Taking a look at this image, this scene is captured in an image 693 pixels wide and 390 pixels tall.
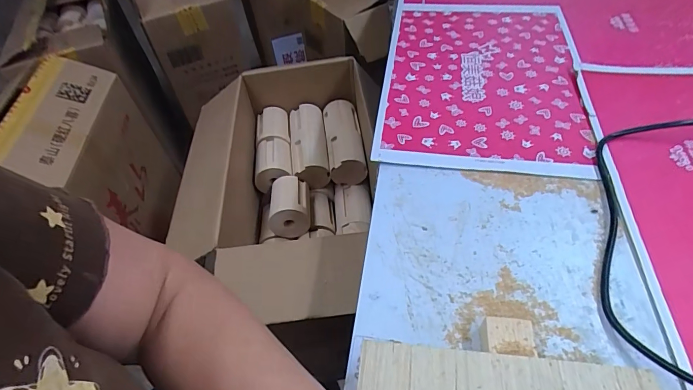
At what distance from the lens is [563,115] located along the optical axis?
1.694 ft

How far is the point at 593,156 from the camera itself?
46.2 cm

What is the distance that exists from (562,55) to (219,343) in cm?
63.0

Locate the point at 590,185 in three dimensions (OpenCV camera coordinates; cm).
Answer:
(27.1, -1.1, 43.8)

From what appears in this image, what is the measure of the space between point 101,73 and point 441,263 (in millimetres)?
853

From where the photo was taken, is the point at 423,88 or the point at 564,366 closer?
the point at 564,366

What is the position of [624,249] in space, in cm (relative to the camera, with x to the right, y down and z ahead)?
(27.0, 5.3, 38.2)

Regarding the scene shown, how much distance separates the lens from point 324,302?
0.474m

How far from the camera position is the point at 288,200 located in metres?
0.740

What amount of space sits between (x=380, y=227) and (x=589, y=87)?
1.242ft

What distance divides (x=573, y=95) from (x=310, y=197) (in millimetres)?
532

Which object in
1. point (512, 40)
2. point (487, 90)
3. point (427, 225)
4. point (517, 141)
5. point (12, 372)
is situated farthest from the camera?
point (512, 40)

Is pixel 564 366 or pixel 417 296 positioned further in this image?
pixel 417 296

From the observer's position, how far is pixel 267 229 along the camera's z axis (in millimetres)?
790

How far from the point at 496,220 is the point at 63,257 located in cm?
37.2

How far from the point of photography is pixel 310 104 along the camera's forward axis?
926mm

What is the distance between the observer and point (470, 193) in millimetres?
442

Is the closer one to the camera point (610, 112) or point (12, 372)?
point (12, 372)

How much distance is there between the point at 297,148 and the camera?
858mm

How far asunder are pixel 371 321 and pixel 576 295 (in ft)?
0.612

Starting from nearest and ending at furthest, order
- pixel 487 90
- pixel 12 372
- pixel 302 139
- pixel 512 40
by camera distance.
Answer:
pixel 12 372, pixel 487 90, pixel 512 40, pixel 302 139

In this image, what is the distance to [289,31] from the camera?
55.92 inches

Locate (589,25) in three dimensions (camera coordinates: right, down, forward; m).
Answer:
(0.415, -0.289, 0.671)
